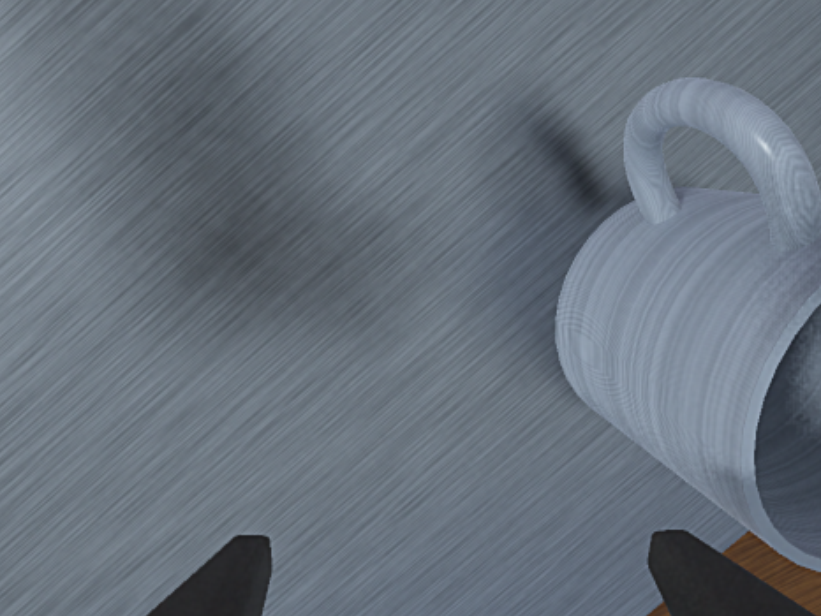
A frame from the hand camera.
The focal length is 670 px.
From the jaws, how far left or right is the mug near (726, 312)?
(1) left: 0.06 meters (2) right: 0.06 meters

2

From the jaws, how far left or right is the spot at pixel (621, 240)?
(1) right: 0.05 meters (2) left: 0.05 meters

1

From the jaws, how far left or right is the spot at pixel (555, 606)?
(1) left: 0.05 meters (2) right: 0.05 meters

2

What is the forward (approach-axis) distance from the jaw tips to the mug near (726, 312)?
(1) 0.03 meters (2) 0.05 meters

2

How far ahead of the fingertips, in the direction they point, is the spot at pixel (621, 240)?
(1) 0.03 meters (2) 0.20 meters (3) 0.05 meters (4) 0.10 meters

4

